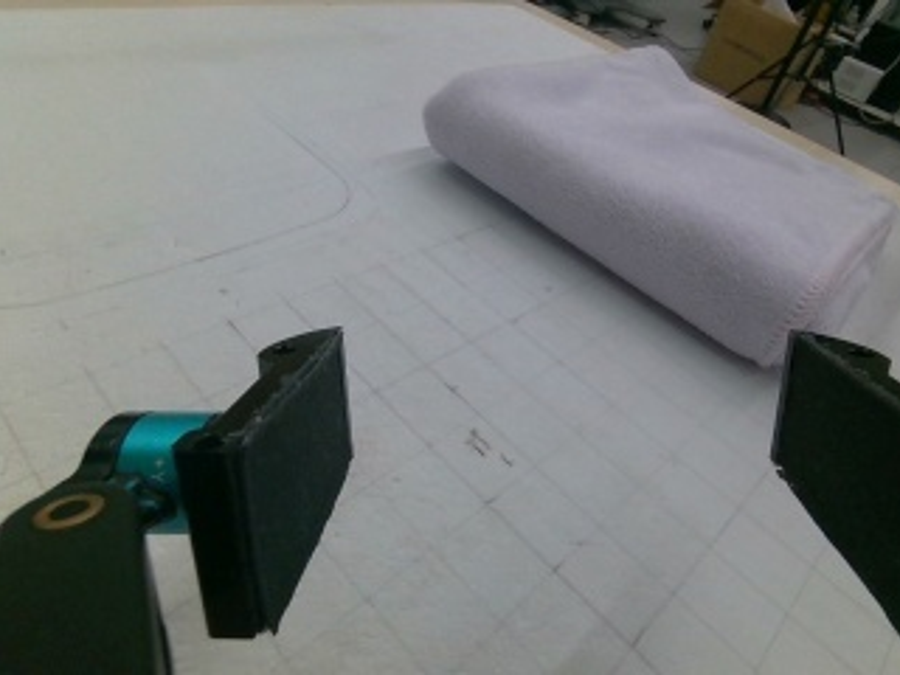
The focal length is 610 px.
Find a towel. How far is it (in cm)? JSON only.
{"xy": [732, 226], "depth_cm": 21.8}
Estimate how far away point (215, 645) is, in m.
0.12
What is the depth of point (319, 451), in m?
0.09
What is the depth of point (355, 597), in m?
0.14
